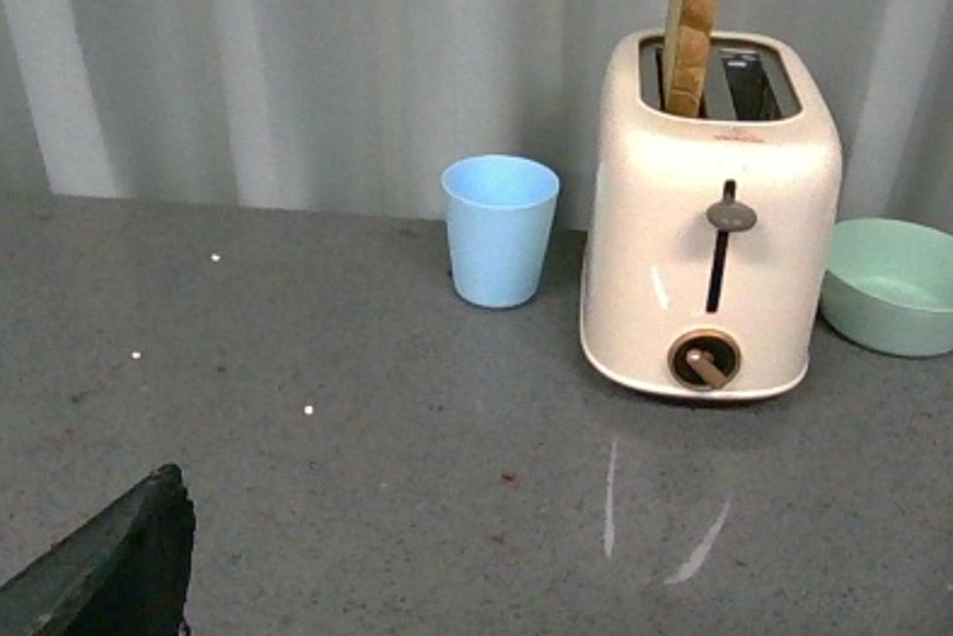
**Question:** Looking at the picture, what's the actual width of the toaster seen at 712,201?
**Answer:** The breadth of the toaster seen at 712,201 is about 12.7 cm.

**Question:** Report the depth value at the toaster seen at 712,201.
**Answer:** In this image, the depth of the toaster seen at 712,201 is roughly 48.9 cm.

